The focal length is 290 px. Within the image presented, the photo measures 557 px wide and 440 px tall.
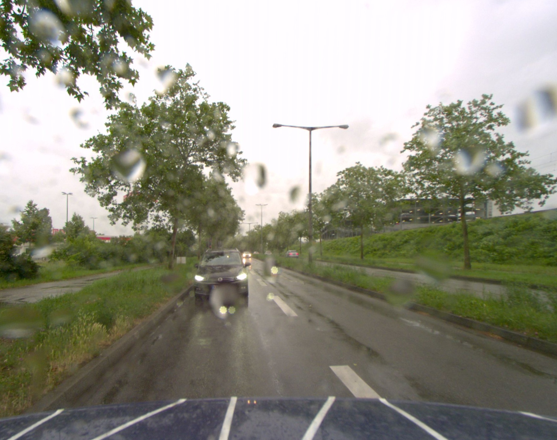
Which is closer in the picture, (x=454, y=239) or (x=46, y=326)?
(x=46, y=326)

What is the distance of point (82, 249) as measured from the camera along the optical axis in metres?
19.7

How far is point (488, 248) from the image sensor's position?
34255 millimetres

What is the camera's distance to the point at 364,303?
8975 millimetres

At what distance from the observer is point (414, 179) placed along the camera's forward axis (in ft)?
72.2

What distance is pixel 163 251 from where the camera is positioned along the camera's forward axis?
33719mm

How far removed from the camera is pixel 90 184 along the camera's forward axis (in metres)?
12.5

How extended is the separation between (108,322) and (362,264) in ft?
90.1

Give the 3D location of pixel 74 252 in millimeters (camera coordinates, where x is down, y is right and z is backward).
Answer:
(2337, -15293, -19408)

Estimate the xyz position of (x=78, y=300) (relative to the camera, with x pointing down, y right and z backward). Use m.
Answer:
(2.48, -6.28, -7.98)

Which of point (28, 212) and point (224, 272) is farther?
point (28, 212)

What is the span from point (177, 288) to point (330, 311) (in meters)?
5.65

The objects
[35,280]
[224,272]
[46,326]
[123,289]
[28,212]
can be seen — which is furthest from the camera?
[28,212]

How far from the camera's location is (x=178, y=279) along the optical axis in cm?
1129

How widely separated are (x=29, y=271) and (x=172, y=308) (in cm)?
1128

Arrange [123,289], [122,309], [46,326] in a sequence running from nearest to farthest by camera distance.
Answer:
[46,326] → [122,309] → [123,289]

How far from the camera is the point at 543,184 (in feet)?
60.4

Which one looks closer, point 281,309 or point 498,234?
point 281,309

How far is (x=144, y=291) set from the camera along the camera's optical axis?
9.55 metres

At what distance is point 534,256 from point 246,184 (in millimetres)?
26444

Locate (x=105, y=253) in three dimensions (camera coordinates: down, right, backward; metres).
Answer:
(2.92, -15.47, -23.54)

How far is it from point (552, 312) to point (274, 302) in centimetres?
602

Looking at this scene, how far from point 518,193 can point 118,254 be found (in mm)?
30270
